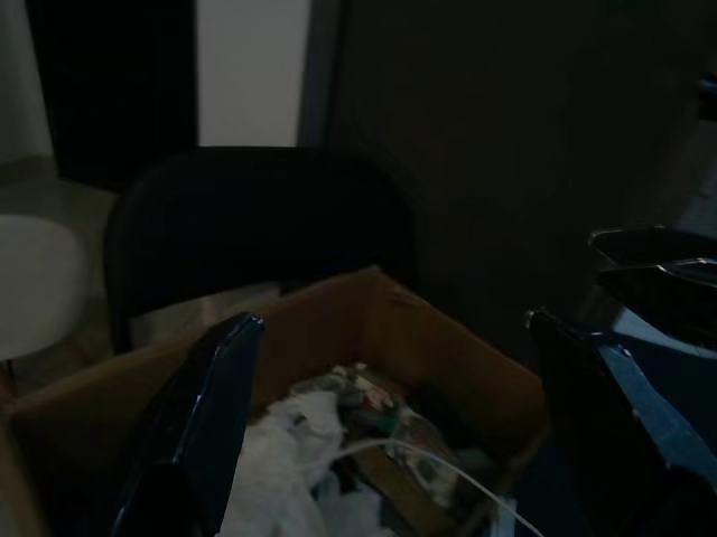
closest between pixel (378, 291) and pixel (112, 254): Pixel (112, 254)
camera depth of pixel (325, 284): 629 mm
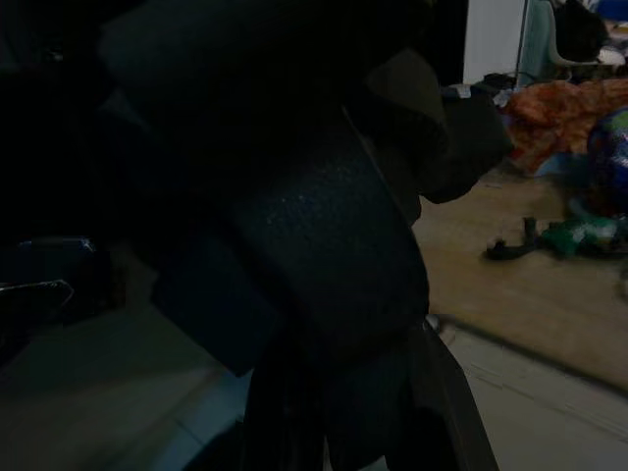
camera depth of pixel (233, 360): 76 mm
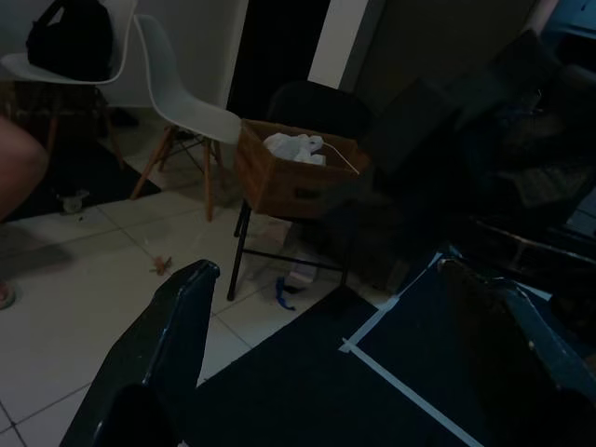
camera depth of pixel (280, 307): 1302 mm
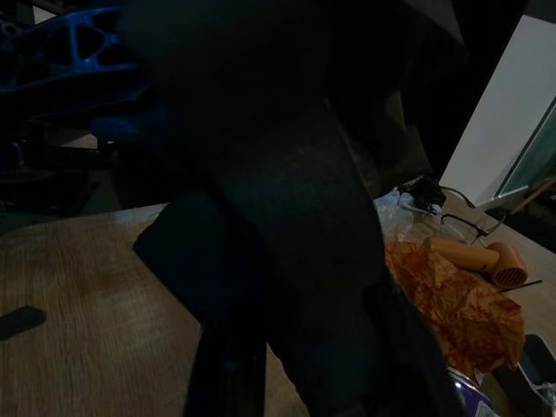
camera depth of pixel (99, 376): 256 mm
